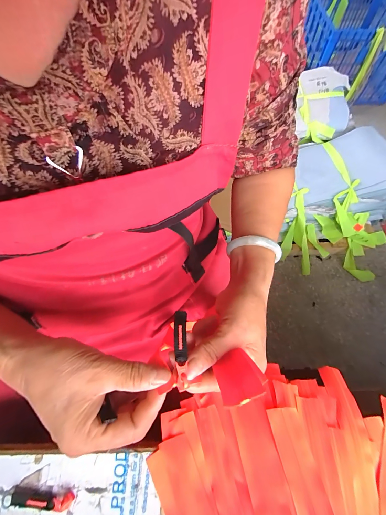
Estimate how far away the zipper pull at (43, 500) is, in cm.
23.7
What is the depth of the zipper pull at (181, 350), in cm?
20.0
